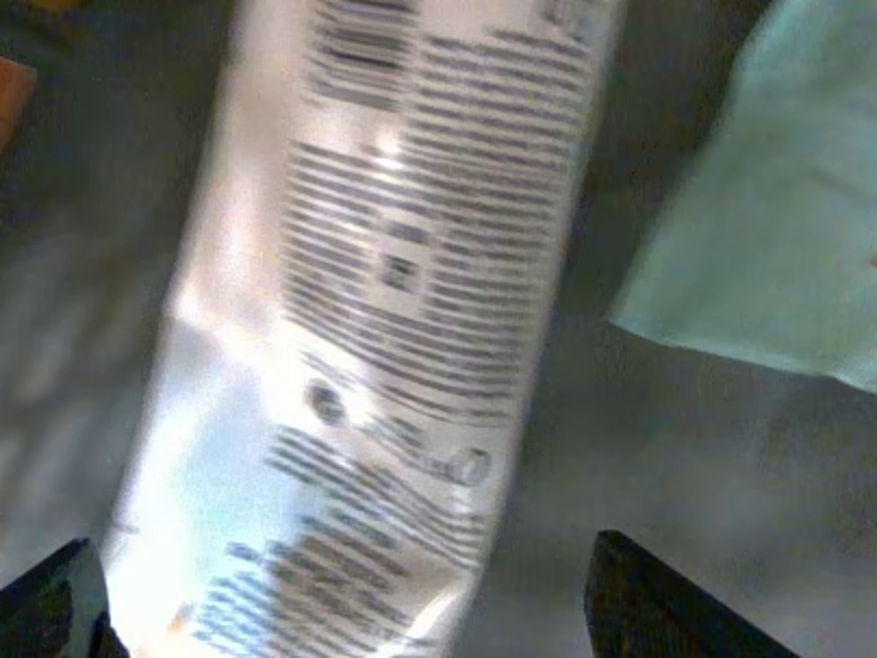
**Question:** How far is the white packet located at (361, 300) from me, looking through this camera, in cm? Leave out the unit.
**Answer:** 12.1

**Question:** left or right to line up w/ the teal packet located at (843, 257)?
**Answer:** right

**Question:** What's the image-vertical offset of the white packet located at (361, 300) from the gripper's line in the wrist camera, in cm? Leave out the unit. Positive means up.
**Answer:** 2.3

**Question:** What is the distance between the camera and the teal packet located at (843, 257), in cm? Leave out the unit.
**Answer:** 10.4

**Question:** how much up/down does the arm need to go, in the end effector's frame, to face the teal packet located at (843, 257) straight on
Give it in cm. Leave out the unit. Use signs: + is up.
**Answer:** 3.6

